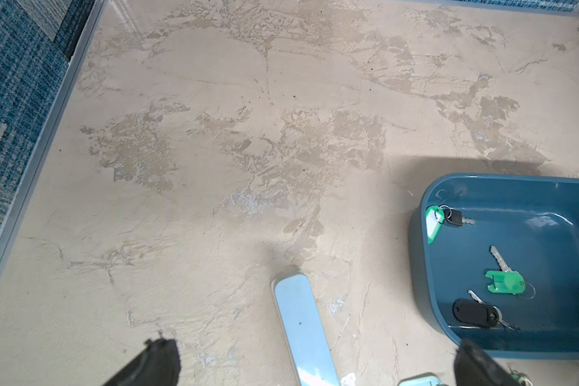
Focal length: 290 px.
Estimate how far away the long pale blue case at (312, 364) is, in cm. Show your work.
Real size ≈ 3.1 cm
Opposite edges: (296, 370), (331, 359)
Size in pixels = √((331 − 296)² + (370 − 359)²) = 37 px
Distance = focal length × real size ÷ size in pixels = 290 × 3.1 ÷ 37 = 24.3 cm
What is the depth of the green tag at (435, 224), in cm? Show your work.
Real size ≈ 3.5 cm
Opposite edges: (435, 206), (435, 237)
Size in pixels = 237 − 206 = 31 px
Distance = focal length × real size ÷ size in pixels = 290 × 3.5 ÷ 31 = 32.7 cm
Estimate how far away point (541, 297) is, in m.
0.33
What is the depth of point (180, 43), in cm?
42.5
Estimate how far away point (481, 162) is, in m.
0.39
